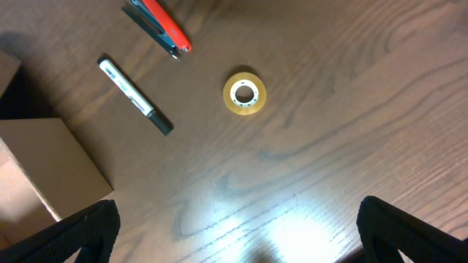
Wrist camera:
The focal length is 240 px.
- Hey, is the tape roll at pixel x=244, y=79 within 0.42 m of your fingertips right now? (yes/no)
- Yes
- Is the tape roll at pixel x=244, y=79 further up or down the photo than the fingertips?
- Up
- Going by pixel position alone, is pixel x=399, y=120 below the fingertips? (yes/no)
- No
